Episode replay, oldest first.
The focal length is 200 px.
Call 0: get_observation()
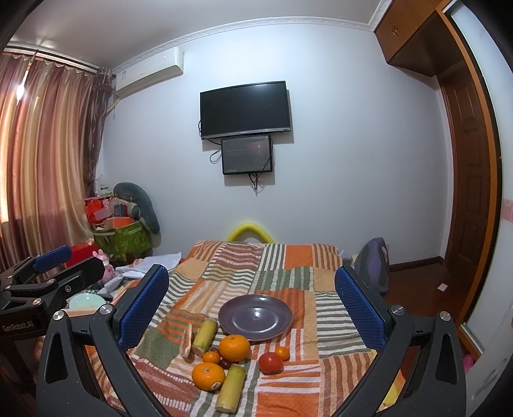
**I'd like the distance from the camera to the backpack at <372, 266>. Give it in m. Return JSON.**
{"estimate_m": 1.29}

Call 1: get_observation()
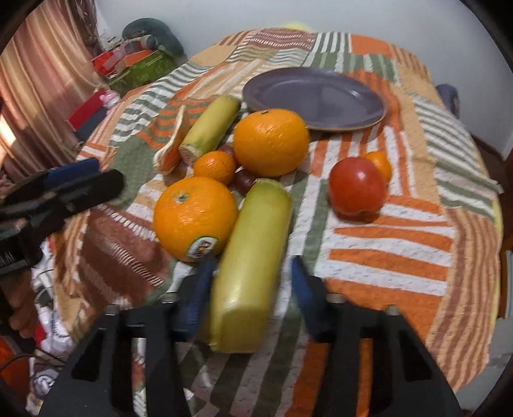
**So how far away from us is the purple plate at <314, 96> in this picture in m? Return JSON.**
{"estimate_m": 0.23}

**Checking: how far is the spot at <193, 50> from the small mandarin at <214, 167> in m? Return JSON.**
{"estimate_m": 1.65}

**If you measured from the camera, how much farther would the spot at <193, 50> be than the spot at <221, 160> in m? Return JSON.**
{"estimate_m": 0.99}

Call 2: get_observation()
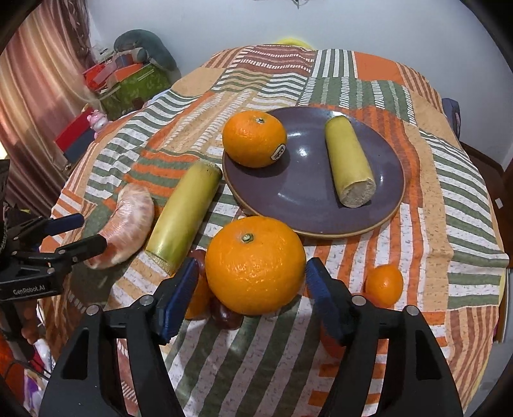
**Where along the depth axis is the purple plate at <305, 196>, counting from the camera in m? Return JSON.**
{"estimate_m": 0.18}

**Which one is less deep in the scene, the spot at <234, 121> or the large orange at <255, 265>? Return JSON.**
{"estimate": "large orange at <255, 265>"}

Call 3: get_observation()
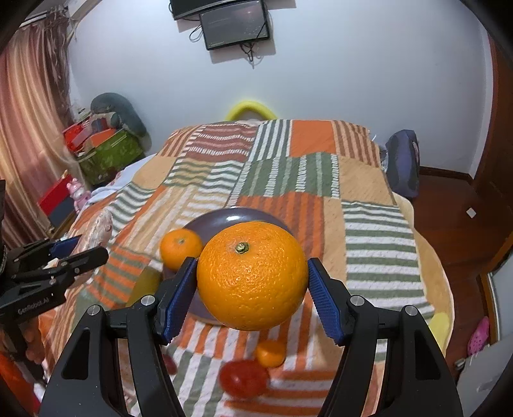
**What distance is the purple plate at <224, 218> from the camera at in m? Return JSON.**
{"estimate_m": 0.33}

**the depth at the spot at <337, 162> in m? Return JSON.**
{"estimate_m": 0.39}

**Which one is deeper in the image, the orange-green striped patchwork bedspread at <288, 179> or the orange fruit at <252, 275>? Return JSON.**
{"estimate": "orange-green striped patchwork bedspread"}

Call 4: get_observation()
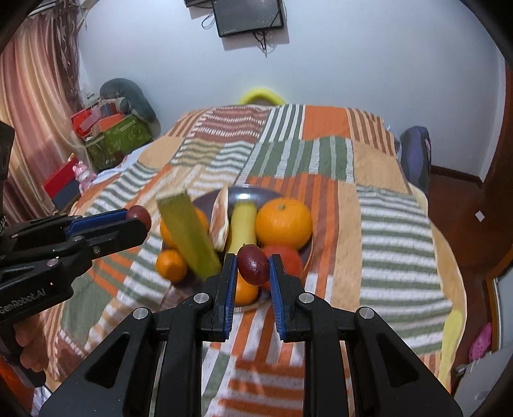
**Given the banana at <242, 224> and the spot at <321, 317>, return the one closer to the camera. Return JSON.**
{"estimate": "spot at <321, 317>"}

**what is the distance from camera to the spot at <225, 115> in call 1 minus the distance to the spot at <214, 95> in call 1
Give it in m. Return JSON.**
{"estimate_m": -0.06}

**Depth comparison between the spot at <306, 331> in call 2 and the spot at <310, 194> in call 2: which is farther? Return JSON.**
{"estimate": "spot at <310, 194> in call 2"}

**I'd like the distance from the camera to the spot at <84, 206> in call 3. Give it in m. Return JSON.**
{"estimate_m": 0.58}

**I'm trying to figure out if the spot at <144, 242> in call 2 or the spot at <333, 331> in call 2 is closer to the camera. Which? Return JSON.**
{"estimate": "spot at <333, 331> in call 2"}

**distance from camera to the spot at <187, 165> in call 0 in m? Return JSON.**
{"estimate_m": 1.66}

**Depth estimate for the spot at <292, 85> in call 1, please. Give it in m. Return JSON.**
{"estimate_m": 0.25}

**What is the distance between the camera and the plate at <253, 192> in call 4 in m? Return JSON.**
{"estimate_m": 0.30}

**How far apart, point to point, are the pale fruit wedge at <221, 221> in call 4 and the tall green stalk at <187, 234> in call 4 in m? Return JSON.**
{"estimate_m": 0.05}

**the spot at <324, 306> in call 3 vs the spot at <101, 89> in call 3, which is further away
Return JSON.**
{"estimate": "spot at <101, 89> in call 3"}

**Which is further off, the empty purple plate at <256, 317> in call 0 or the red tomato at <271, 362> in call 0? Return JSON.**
{"estimate": "empty purple plate"}

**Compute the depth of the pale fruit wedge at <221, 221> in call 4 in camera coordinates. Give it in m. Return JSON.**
{"estimate_m": 0.23}

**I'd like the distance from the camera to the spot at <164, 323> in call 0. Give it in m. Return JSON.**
{"estimate_m": 0.44}

